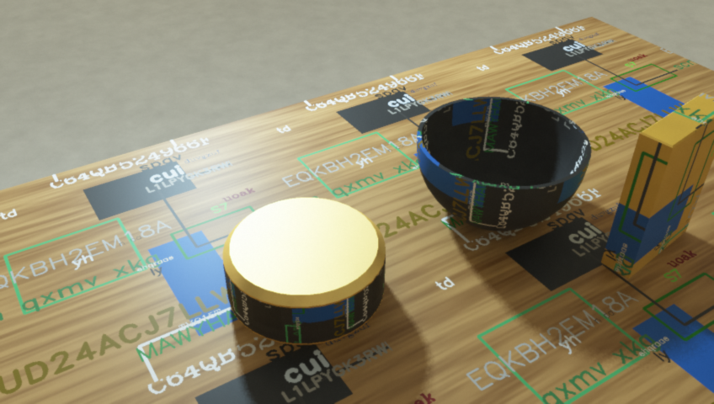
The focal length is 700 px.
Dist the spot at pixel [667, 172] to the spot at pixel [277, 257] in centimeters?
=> 20
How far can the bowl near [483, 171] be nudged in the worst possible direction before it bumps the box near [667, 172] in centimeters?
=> 3
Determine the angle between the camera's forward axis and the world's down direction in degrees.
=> 53
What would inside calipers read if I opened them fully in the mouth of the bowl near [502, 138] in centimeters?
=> 10
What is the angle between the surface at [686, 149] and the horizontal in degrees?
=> 90
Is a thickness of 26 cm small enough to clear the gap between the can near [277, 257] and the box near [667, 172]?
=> No
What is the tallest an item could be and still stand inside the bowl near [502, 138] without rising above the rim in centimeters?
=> 5
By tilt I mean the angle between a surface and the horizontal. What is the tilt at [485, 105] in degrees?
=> 88
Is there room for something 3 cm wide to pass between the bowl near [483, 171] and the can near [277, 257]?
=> Yes
